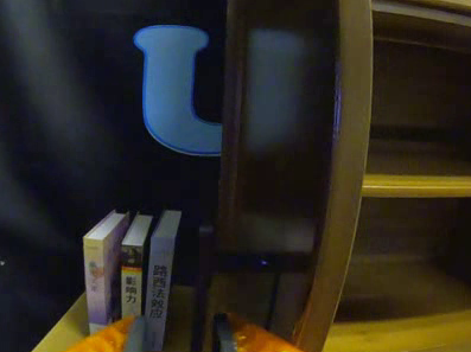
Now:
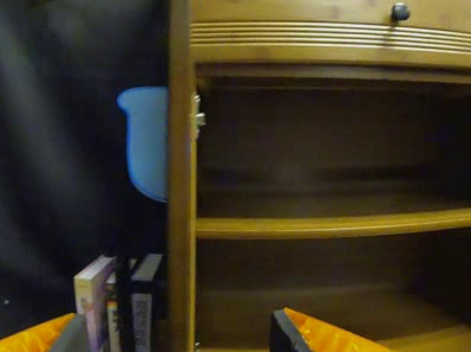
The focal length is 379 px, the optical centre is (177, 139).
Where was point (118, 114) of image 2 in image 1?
[133, 54]
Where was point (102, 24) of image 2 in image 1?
out of view
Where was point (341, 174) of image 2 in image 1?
[377, 133]
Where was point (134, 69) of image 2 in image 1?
[152, 7]
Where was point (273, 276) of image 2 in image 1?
hidden
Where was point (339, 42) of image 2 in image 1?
out of view
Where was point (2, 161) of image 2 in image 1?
[3, 108]
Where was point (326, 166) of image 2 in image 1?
hidden
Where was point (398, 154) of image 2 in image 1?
[435, 117]
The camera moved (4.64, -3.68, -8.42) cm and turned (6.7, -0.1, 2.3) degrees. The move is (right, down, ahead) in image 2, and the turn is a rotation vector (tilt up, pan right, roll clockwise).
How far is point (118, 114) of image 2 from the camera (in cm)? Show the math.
Match in image 1: (133, 54)
Lens distortion: too large to triangulate
Depth by eye ≈ 91.7 cm
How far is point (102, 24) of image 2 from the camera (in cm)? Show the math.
Match in image 1: out of view, so can't triangulate
Depth by eye ≈ 91.6 cm
